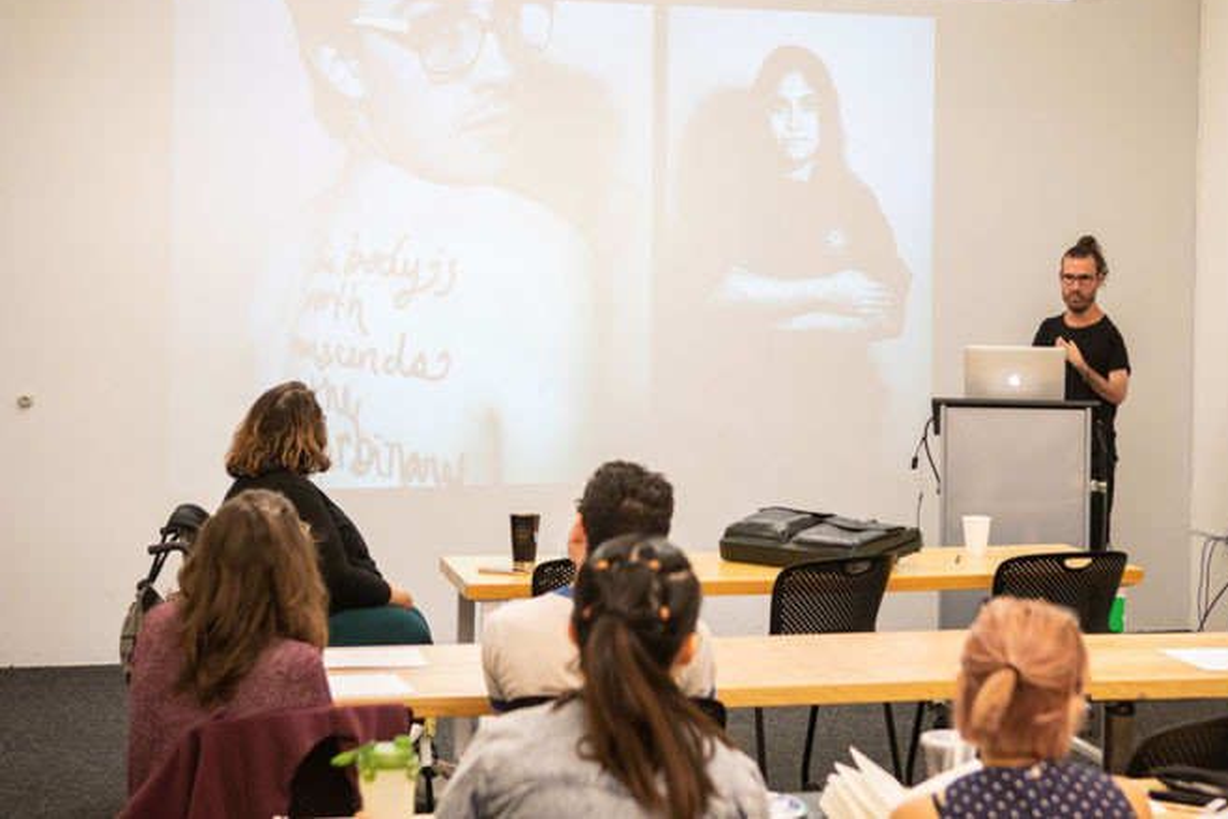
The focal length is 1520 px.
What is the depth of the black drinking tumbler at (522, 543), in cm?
463.5
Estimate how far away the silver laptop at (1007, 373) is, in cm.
578.5
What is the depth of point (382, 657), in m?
3.469
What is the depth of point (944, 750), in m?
2.346
